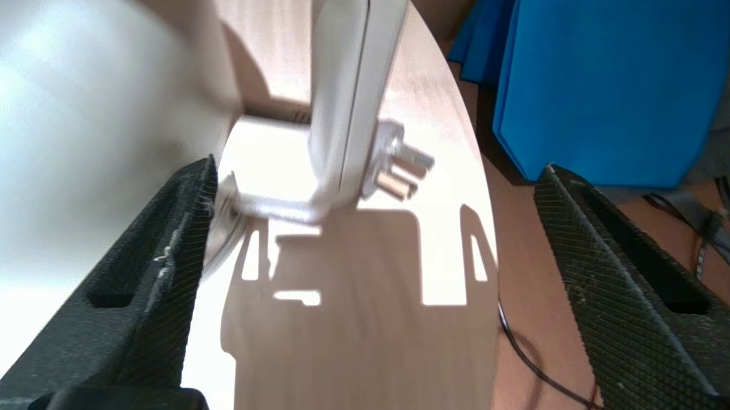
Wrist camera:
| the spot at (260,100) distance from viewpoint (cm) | 23.1 |
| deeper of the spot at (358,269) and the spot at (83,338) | spot at (358,269) |
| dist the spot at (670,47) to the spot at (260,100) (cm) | 53.0 |
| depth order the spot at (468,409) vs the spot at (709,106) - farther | spot at (709,106) |
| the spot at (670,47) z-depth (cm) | 53.3 |
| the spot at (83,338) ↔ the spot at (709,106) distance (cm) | 69.4 |
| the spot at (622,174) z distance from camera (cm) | 54.7 |
